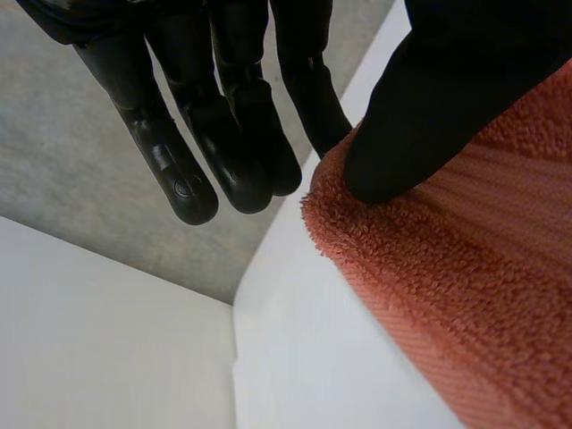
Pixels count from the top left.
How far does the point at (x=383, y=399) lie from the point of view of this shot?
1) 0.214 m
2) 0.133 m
1
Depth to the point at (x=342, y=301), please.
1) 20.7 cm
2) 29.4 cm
2
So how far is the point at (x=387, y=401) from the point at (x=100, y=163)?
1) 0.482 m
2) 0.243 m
1
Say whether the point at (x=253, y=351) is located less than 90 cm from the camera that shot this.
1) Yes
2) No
1
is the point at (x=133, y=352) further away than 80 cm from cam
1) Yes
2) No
2
